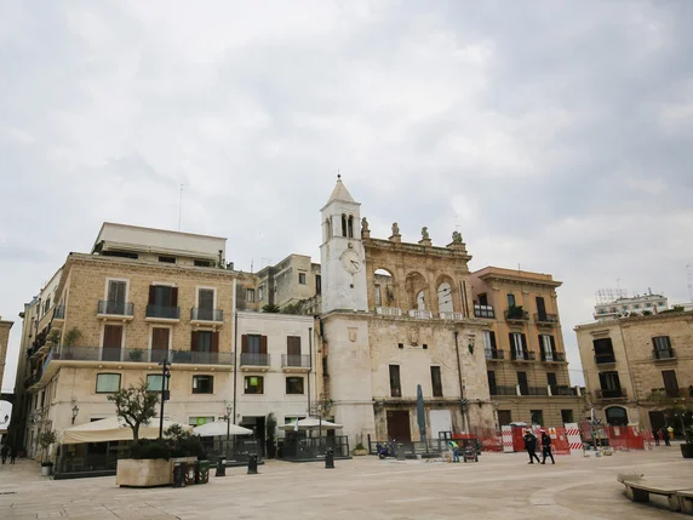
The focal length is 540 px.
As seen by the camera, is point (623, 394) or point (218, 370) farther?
point (623, 394)

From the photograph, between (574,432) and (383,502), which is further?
(574,432)

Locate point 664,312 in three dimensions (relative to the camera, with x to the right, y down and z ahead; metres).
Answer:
(29.90, 4.91, 51.05)

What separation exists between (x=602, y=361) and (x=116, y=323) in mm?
43011

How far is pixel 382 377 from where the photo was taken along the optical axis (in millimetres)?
38617

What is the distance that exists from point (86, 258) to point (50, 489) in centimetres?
1592

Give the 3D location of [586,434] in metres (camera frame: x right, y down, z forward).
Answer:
(17.10, 12.42, 38.56)

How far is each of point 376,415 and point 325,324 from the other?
23.8 ft

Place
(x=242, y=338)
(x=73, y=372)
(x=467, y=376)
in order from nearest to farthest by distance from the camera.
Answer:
(x=73, y=372)
(x=242, y=338)
(x=467, y=376)

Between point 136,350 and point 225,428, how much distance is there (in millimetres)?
7909

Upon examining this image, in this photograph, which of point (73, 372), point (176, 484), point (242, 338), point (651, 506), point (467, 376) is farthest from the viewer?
point (467, 376)

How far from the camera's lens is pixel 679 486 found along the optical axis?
1228 centimetres

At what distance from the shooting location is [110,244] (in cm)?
3477

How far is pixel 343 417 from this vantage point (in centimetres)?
3631

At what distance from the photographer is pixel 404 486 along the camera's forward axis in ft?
53.3

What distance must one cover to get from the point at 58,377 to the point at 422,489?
23.3 metres

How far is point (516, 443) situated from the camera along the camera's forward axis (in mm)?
33594

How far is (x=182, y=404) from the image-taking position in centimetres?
3210

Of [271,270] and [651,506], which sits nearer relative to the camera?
[651,506]

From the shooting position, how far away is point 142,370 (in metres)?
31.6

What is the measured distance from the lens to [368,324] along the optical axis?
39297 mm

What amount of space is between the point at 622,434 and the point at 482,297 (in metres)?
18.0

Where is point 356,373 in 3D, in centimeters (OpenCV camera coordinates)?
(71, 790, 3744)
